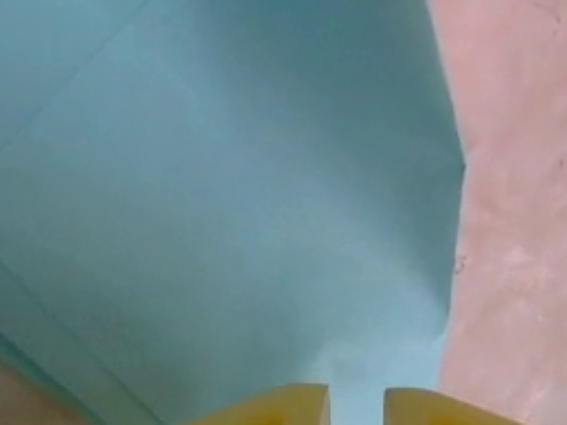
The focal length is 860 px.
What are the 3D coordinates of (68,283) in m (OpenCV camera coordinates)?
(-0.024, 0.008, 0.099)

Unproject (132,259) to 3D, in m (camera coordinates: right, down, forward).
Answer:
(-0.017, 0.005, 0.103)

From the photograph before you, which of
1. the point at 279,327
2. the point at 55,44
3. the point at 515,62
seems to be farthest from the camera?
the point at 515,62

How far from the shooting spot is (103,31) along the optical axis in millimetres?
96

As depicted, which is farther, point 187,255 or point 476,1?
point 476,1

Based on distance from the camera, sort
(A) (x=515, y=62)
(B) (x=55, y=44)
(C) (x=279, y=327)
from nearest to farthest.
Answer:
1. (B) (x=55, y=44)
2. (C) (x=279, y=327)
3. (A) (x=515, y=62)

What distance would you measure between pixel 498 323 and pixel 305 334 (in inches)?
1.75

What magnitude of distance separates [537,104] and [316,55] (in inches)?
2.05

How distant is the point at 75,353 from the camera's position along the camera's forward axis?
101 mm

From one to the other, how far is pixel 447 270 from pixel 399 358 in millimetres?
16

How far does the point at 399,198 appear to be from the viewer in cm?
12.9

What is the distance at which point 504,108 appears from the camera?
0.143m

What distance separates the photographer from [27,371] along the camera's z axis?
0.320 feet

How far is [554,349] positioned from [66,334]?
99 millimetres

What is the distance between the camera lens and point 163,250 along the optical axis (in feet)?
0.346

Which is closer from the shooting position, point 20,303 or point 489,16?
point 20,303

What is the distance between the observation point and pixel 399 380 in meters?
0.135

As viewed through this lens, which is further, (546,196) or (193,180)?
(546,196)

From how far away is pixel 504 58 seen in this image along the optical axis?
0.462 ft

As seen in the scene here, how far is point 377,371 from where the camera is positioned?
0.433 ft

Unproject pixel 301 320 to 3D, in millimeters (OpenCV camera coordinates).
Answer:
(3, 15, 121)
